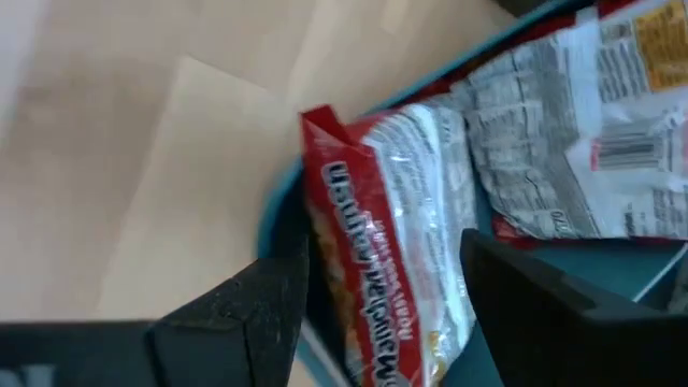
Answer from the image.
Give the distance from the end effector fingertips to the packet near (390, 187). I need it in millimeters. Roughly 26 mm.
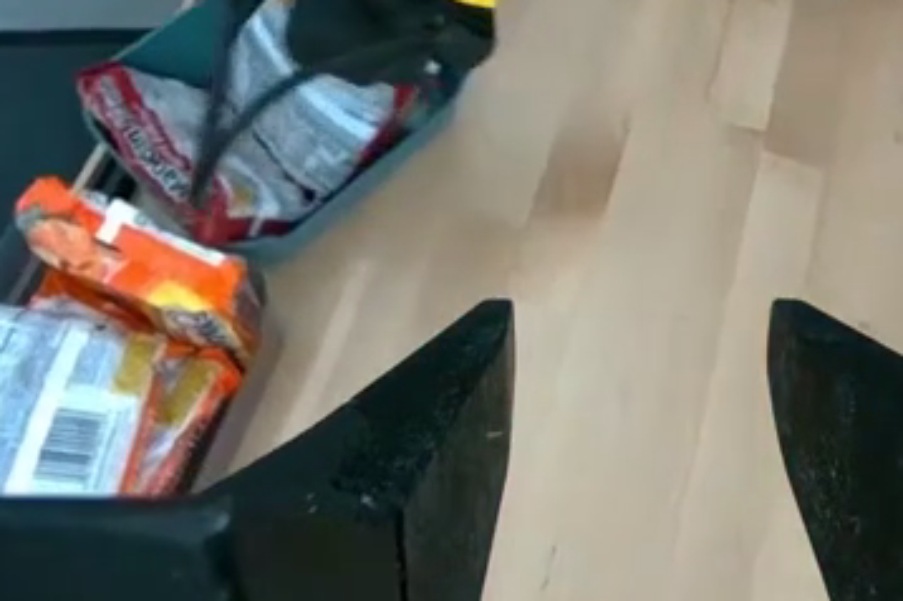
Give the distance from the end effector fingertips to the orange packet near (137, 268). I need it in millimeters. Roughly 349 mm.
